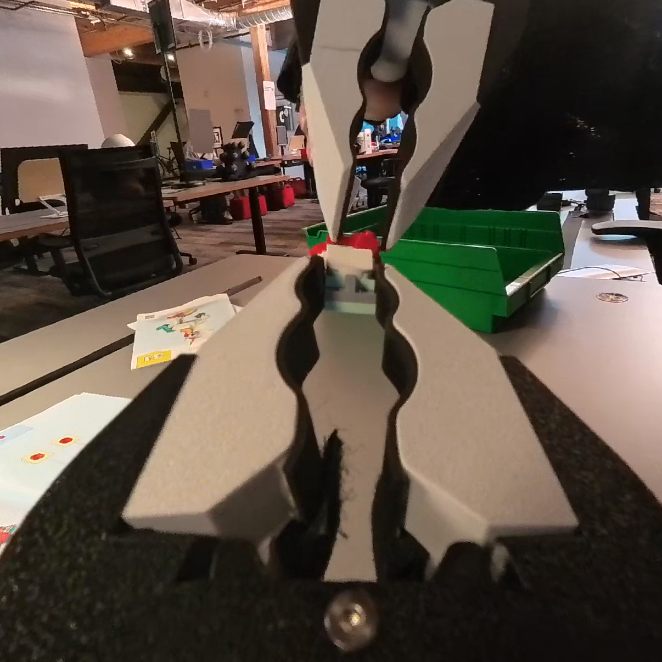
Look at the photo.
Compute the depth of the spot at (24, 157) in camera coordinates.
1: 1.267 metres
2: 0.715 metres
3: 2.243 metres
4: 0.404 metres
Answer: 3
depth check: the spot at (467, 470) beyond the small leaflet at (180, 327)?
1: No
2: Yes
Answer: 1
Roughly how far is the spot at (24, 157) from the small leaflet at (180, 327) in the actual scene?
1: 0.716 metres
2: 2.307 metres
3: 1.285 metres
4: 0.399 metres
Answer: 2
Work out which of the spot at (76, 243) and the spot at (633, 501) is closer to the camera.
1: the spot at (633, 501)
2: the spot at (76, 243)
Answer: 1
